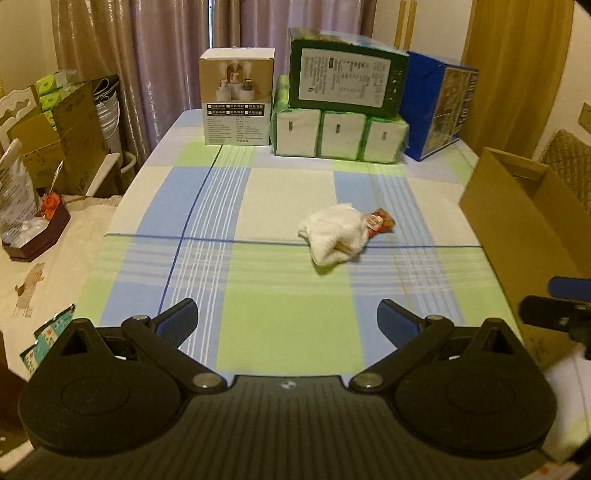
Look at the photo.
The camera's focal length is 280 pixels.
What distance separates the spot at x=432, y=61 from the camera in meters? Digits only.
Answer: 0.392
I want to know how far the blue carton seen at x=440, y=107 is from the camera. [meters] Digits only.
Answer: 0.454
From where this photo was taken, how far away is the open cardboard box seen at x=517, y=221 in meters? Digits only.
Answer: 0.285
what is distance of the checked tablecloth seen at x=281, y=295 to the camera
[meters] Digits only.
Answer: 0.305
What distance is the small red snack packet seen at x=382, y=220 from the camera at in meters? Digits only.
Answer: 0.374
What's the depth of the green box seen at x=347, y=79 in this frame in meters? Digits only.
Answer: 0.402
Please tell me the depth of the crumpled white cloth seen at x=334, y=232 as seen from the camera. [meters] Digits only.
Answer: 0.315
